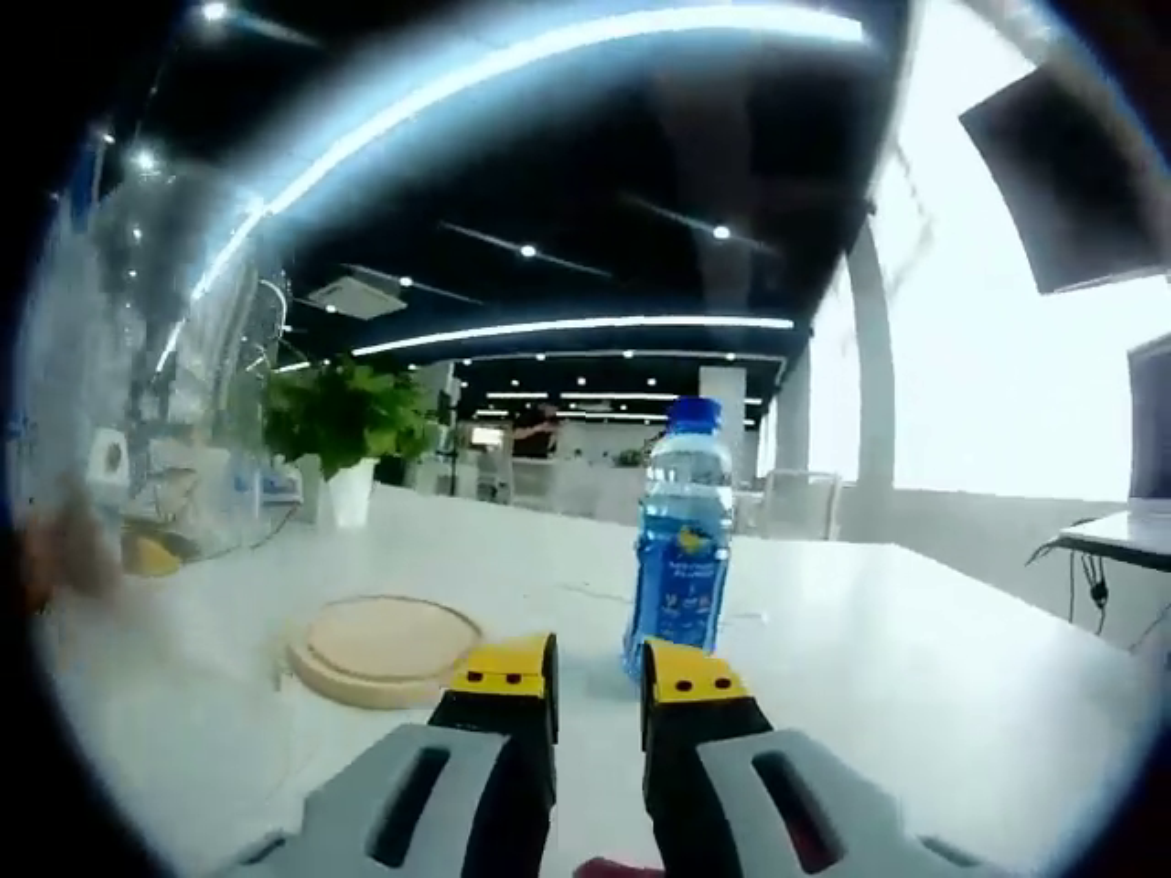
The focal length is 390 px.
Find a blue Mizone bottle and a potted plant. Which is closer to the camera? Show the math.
Blue Mizone bottle: pixel (679, 529), depth ≈ 24.1 cm
Potted plant: pixel (339, 417), depth ≈ 53.4 cm
Compare the depths: 24.1 < 53.4
Closer to the camera: blue Mizone bottle
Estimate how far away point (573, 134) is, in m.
1.830
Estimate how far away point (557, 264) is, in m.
3.255
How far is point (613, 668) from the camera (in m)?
0.272
